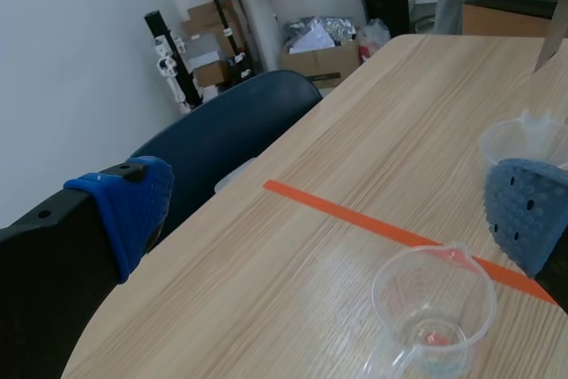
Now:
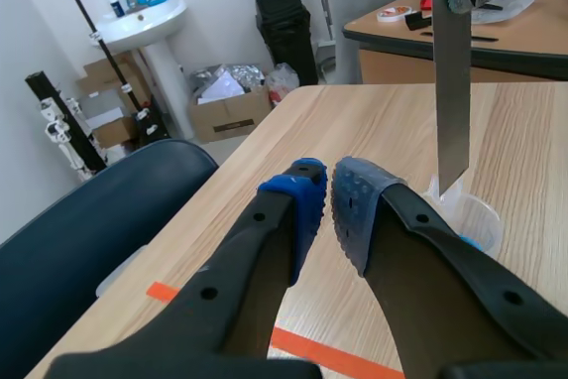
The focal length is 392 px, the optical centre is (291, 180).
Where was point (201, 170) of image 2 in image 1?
[309, 98]
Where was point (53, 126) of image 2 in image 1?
[163, 61]
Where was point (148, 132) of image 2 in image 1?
[242, 75]
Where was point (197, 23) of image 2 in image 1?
out of view
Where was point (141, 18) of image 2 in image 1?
out of view
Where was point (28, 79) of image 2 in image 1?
[146, 17]
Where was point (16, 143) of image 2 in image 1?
[131, 75]
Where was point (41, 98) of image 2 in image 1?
[155, 35]
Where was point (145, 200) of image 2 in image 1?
[260, 119]
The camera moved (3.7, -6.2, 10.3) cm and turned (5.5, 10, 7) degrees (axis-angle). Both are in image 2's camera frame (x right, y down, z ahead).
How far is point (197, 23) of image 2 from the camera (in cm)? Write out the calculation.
In image 1: out of view, so can't triangulate
Depth by eye ~ 239.7 cm
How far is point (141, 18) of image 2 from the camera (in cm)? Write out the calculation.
In image 1: out of view, so can't triangulate
Depth by eye ~ 221.3 cm
